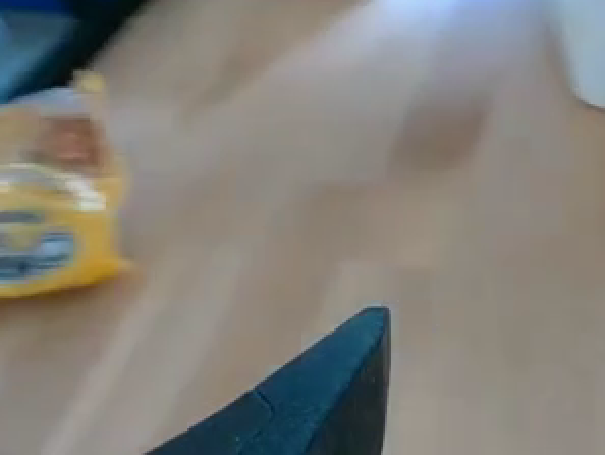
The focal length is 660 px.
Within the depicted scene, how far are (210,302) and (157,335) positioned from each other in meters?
0.03

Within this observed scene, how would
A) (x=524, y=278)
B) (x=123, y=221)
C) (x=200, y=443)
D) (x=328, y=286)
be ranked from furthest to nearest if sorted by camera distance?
(x=123, y=221)
(x=328, y=286)
(x=524, y=278)
(x=200, y=443)

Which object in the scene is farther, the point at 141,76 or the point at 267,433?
the point at 141,76

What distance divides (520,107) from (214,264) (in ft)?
0.61

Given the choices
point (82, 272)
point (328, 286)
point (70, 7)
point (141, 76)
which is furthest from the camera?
point (70, 7)

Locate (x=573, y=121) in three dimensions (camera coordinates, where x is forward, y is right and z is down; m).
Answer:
(0.340, 0.148, -0.058)

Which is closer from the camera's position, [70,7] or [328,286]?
[328,286]

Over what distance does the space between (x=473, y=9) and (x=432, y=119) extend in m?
0.11

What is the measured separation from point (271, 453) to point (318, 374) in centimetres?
1.9

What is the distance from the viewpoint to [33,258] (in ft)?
1.15

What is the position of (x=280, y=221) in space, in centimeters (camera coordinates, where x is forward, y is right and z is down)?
(35.2, -1.0, -0.3)

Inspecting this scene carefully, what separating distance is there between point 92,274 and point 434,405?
0.18 m

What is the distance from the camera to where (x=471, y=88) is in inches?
14.88

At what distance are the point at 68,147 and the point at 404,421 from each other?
8.81 inches

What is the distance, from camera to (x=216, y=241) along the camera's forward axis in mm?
355

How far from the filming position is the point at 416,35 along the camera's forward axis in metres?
0.43

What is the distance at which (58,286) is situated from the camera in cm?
35.0

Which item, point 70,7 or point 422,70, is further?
point 70,7

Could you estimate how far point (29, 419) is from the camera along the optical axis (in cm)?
31.7

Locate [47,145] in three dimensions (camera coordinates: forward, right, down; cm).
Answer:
(36.8, -12.7, -4.2)

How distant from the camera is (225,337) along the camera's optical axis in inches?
12.36

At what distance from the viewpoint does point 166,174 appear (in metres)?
0.40

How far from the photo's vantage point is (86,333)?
1.113 ft
